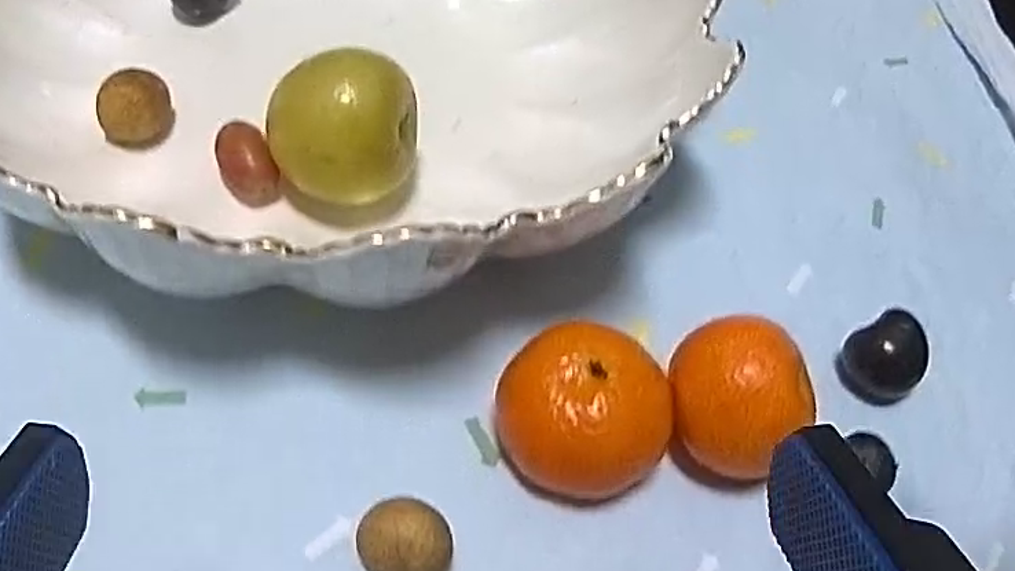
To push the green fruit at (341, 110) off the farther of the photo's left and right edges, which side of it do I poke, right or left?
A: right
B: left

B

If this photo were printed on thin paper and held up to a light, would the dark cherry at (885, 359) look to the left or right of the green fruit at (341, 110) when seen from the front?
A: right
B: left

A

